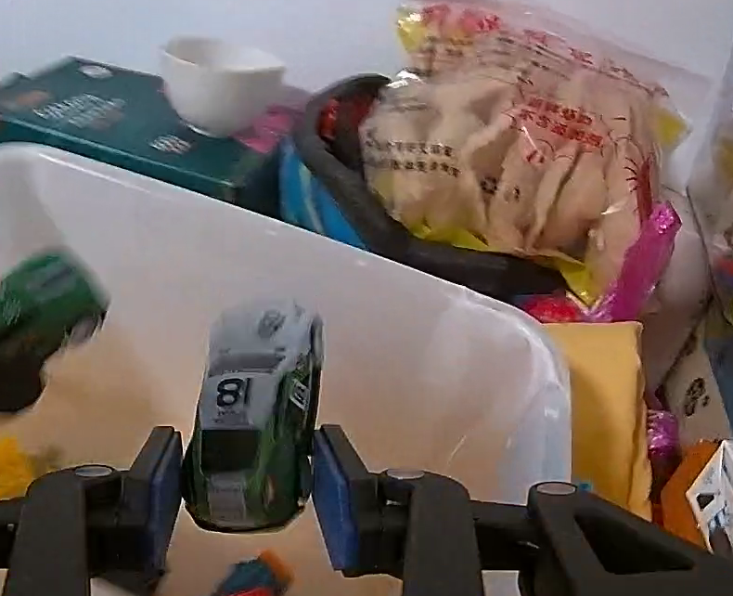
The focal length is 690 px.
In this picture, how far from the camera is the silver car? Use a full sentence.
Along the camera's viewing axis, the silver car is 132 mm out.

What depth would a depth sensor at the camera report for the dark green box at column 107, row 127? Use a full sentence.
Measured from the camera, the dark green box at column 107, row 127 is 492 mm away.

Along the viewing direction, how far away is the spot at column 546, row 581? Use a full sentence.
The spot at column 546, row 581 lies at roughly 79 mm from the camera.

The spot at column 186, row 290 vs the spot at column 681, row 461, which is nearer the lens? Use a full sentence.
Between the spot at column 186, row 290 and the spot at column 681, row 461, the one closer to the camera is the spot at column 186, row 290.

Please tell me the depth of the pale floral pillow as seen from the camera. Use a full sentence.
I can't find the pale floral pillow in this picture.

